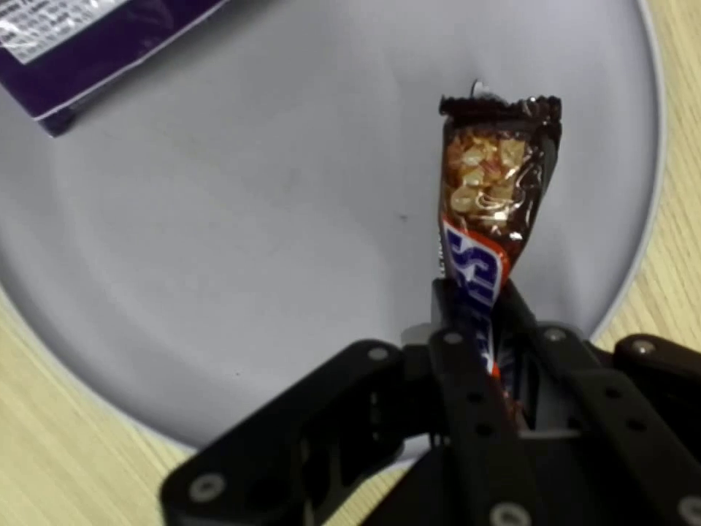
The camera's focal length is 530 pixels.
> depth of the bar at [485, 175]
I'd say 5.5 inches.
> How much farther from the camera is the plate at [234, 219] than the purple packet at [117, 55]?
My estimate is 1.5 inches.
> Estimate the distance from the camera to the spot at pixel [129, 309].
Somewhere near 9.4 inches.
> Given 20 inches, is the spot at pixel [154, 261] nearer the camera than that?
yes
> How much deeper does the spot at pixel [355, 151] sit in the image than the spot at pixel [244, 462]?
Something like 4.7 inches.
> which is deeper the spot at pixel [453, 52] or the spot at pixel [640, 320]
The spot at pixel [640, 320] is further away.
